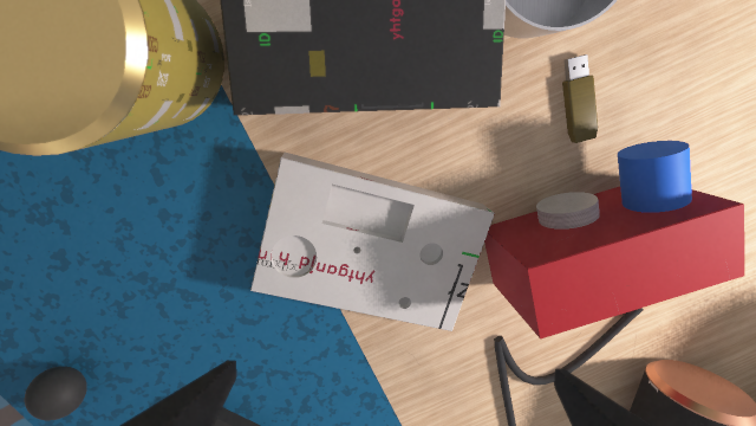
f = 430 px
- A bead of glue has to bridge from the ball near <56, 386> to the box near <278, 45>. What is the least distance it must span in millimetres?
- 192 mm
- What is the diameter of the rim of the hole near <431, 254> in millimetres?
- 14 mm
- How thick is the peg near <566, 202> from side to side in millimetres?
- 33 mm
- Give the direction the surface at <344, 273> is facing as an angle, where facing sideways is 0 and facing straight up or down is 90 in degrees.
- 90°
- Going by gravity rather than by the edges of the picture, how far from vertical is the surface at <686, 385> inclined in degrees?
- 0°
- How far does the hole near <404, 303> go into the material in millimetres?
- 5 mm
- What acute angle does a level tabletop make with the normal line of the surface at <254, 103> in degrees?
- 90°
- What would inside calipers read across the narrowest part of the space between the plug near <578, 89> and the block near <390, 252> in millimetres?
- 66 mm
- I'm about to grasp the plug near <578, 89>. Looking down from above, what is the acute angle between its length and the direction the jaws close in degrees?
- 76°
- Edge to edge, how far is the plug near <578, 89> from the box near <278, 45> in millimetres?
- 60 mm
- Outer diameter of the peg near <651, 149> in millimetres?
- 33 mm
